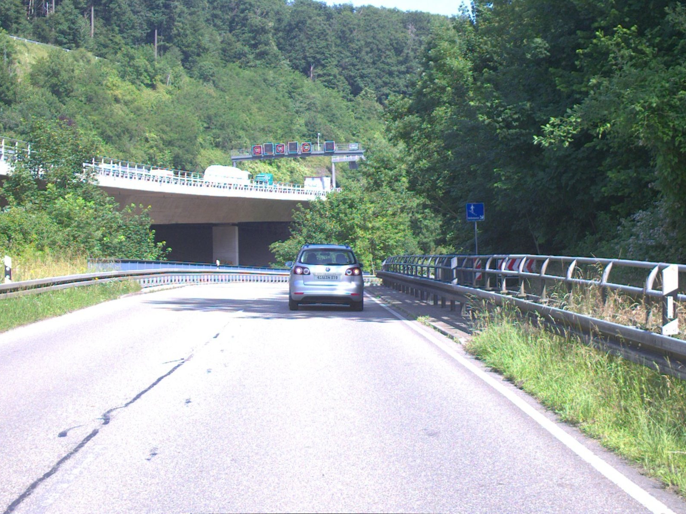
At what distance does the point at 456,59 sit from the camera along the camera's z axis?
74152mm

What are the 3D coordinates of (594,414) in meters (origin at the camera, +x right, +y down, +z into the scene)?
(2.05, 1.28, 12.01)

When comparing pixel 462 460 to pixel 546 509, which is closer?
pixel 546 509

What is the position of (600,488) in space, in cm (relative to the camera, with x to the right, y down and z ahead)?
(164, 147, 943)

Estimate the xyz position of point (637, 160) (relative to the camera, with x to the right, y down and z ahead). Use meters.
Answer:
(6.50, -2.11, 32.52)

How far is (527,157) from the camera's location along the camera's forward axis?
117 feet

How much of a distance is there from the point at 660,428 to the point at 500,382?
5.48m

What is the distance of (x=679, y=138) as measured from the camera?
856 inches

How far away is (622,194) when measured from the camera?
32.8m

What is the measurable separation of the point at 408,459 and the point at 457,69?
2548 inches

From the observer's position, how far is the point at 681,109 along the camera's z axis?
852 inches

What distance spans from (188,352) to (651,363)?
9.31 m

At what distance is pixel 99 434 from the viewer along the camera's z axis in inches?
454

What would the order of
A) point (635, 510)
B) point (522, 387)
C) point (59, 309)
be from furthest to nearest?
1. point (59, 309)
2. point (522, 387)
3. point (635, 510)

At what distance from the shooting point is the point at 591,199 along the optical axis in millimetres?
34752

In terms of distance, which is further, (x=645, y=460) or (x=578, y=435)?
(x=578, y=435)

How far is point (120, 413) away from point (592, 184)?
23.2 meters

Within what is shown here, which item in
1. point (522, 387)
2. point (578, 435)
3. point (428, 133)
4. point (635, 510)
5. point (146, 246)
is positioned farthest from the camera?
point (428, 133)

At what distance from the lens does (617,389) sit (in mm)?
12433

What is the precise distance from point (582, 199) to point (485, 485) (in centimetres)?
2709

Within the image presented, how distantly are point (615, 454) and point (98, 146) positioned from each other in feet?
160

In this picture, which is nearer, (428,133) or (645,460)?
(645,460)

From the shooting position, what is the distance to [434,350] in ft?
69.3
